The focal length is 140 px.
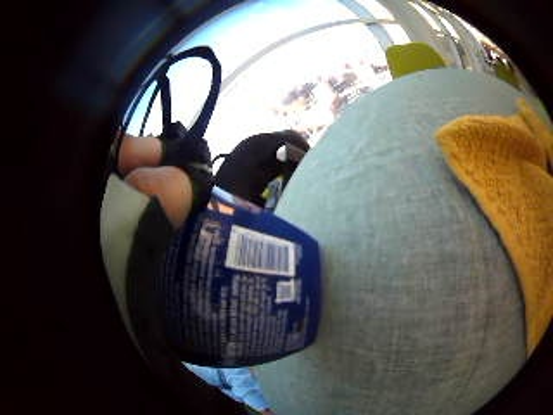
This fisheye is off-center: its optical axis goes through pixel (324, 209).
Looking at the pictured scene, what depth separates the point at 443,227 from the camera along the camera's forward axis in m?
0.052

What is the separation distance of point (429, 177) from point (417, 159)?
0.65 inches

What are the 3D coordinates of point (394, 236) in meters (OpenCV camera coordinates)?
(0.036, 0.014, 0.065)

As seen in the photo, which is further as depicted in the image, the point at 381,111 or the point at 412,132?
the point at 381,111

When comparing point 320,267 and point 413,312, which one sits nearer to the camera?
point 413,312

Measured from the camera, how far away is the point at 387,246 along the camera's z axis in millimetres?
65

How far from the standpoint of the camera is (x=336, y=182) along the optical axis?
115 mm

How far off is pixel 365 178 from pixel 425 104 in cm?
11.4

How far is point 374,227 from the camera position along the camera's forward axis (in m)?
0.074

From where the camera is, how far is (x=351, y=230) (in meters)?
0.083

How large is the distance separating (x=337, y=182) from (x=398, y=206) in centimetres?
5.5

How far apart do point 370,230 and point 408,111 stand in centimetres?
12.7

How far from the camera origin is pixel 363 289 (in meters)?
0.061

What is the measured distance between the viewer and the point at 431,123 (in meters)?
0.081

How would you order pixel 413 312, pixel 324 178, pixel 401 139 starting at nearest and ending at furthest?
1. pixel 413 312
2. pixel 401 139
3. pixel 324 178

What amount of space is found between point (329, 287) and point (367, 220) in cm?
4.4

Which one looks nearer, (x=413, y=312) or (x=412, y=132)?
(x=413, y=312)

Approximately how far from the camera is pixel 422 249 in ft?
0.177

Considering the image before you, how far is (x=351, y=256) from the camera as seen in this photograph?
0.074 meters

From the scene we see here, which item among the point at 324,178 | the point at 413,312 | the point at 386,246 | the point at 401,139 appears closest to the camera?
the point at 413,312

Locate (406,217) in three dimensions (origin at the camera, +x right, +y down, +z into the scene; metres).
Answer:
(0.043, 0.004, 0.066)

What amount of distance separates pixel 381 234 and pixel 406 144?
71mm

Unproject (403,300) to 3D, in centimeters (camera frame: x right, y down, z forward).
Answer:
(3.5, 4.0, 4.8)
